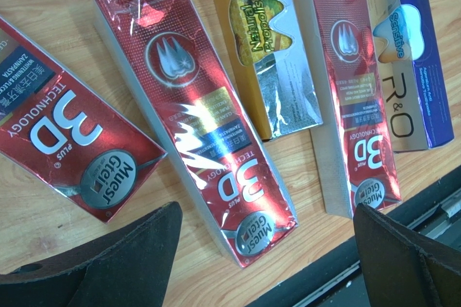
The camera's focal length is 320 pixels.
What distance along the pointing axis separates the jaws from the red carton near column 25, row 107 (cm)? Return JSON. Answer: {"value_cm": 5.2}
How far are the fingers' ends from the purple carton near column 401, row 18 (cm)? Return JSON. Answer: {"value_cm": 23.5}
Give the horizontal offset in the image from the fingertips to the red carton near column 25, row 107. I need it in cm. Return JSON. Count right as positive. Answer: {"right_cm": -13.0}
